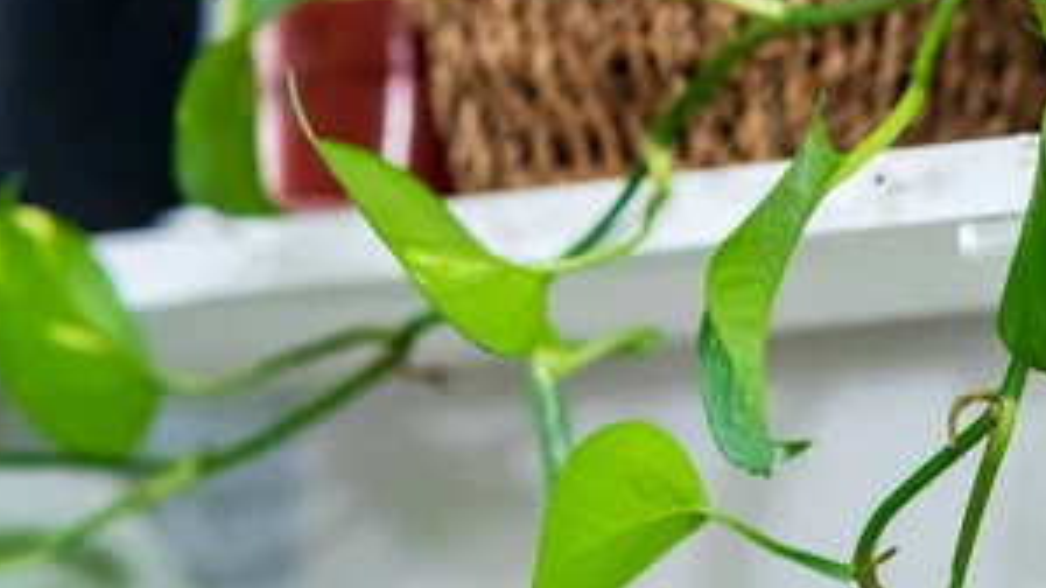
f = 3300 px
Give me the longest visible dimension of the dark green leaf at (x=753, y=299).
Best guess, 9.7 cm.
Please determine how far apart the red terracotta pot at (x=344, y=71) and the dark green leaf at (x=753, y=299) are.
That's roughly 36.9 cm.
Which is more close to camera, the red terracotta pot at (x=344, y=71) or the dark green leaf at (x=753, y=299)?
The dark green leaf, by the look of it.
